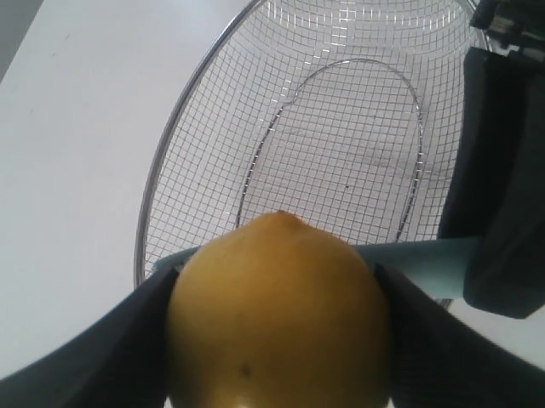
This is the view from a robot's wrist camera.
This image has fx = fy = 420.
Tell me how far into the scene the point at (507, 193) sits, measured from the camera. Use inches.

Close to 4.7 in.

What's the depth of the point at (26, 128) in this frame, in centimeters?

Approximately 47.8 cm.

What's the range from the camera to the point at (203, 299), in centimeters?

The camera is 9.1 cm from the point at (203, 299).

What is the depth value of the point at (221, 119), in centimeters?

That's 34.5 cm.

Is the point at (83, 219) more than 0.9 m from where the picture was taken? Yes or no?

No.

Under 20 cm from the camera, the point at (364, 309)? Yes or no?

Yes.

